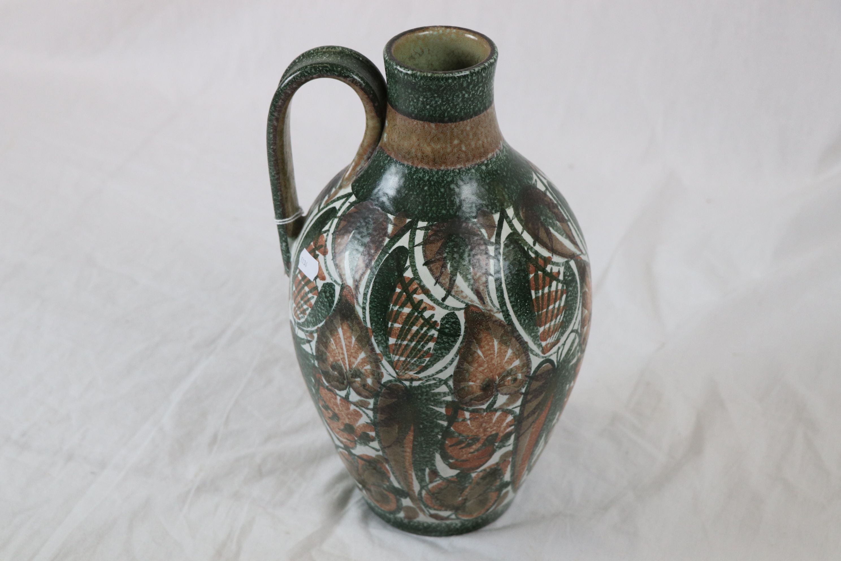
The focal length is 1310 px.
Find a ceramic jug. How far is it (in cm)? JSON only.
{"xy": [431, 282], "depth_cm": 70.4}
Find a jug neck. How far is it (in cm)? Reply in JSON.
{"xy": [440, 98], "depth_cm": 69.8}
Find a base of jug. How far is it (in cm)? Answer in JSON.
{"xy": [439, 525], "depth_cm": 84.0}
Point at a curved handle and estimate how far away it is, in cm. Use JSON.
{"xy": [279, 127], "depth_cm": 74.4}
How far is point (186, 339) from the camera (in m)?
1.01
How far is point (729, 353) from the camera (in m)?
0.98
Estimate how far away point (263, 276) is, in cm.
108.0
